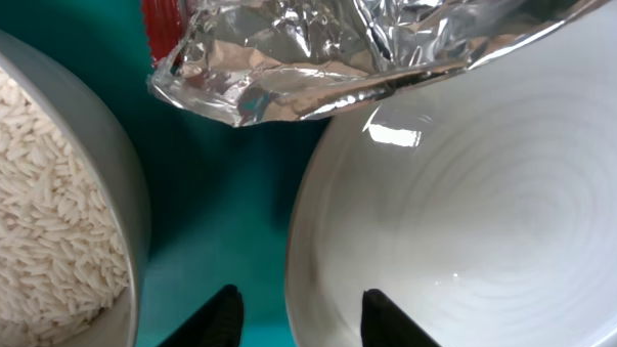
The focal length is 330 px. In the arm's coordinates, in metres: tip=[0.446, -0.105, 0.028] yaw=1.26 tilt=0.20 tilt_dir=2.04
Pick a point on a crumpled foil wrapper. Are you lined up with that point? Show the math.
Crumpled foil wrapper: pixel (353, 46)
Going straight down, the gripper lands at: (291, 263)
Offset right in the image ≈ 0.012 m
Offset up in the image ≈ 0.069 m
Image right, in the arm's axes = (cos(yaw), sin(yaw)) = (cos(1.26), sin(1.26)) = (0.306, 0.952)
Image up, in the arm's axes = (-sin(yaw), cos(yaw)) = (-0.952, 0.306)
Move = offset right × image right + offset up × image up = 0.012 × (0.306, 0.952) + 0.069 × (-0.952, 0.306) = (-0.062, 0.033) m
Goal = tip + move = (0.446, -0.105) + (-0.062, 0.033) = (0.384, -0.072) m
Length of the move = √((-0.062)² + 0.033²) = 0.070 m
Lined up (within 0.02 m)? 0.070 ≥ 0.02, so no
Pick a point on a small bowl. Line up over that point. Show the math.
Small bowl: pixel (36, 205)
Going straight down, the gripper lands at: (291, 263)
Offset right in the image ≈ -0.075 m
Offset up in the image ≈ 0.025 m
Image right, in the arm's axes = (cos(yaw), sin(yaw)) = (cos(1.26), sin(1.26)) = (0.306, 0.952)
Image up, in the arm's axes = (-sin(yaw), cos(yaw)) = (-0.952, 0.306)
Move = offset right × image right + offset up × image up = -0.075 × (0.306, 0.952) + 0.025 × (-0.952, 0.306) = (-0.047, -0.064) m
Goal = tip + move = (0.446, -0.105) + (-0.047, -0.064) = (0.399, -0.169) m
Length of the move = √((-0.047)² + (-0.064)²) = 0.079 m
Already lined up (within 0.02 m)? 0.079 ≥ 0.02, so no
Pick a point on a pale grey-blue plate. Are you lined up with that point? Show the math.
Pale grey-blue plate: pixel (486, 194)
Going straight down, the gripper lands at: (291, 263)
Offset right in the image ≈ 0.073 m
Offset up in the image ≈ 0.021 m
Image right, in the arm's axes = (cos(yaw), sin(yaw)) = (cos(1.26), sin(1.26)) = (0.306, 0.952)
Image up, in the arm's axes = (-sin(yaw), cos(yaw)) = (-0.952, 0.306)
Move = offset right × image right + offset up × image up = 0.073 × (0.306, 0.952) + 0.021 × (-0.952, 0.306) = (0.002, 0.076) m
Goal = tip + move = (0.446, -0.105) + (0.002, 0.076) = (0.448, -0.029) m
Length of the move = √(0.002² + 0.076²) = 0.076 m
Lined up (within 0.02 m)? 0.076 ≥ 0.02, so no
